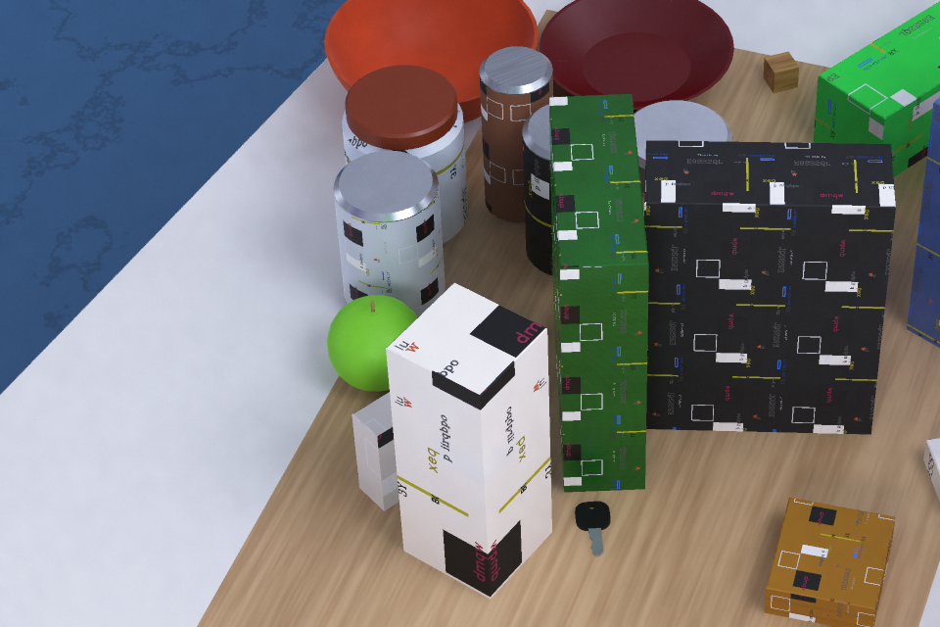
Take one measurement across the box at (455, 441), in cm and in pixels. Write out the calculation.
True size ≈ 9.9 cm
Opposite edges: (395, 443), (549, 439)
Apparent size = √((549 − 395)² + (443 − 439)²) = 154 px
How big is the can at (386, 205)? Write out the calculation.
True size ≈ 10.4 cm
Opposite edges: (383, 151), (393, 297)
Apparent size = √((393 − 383)² + (297 − 151)²) = 146 px
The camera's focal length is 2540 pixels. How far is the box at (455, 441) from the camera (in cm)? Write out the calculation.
Depth = focal length × true size / apparent size = 2540 × 9.9 / 154 = 163.3 cm
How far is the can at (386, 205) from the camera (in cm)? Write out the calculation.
Depth = focal length × true size / apparent size = 2540 × 10.4 / 146 = 180.9 cm
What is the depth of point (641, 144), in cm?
191.3
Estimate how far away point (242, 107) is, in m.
3.216
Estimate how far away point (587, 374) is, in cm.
163.6
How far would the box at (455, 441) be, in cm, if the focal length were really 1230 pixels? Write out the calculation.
Depth = focal length × true size / apparent size = 1230 × 9.9 / 154 = 79.1 cm
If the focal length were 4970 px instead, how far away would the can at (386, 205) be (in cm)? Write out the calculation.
Depth = focal length × true size / apparent size = 4970 × 10.4 / 146 = 354.0 cm
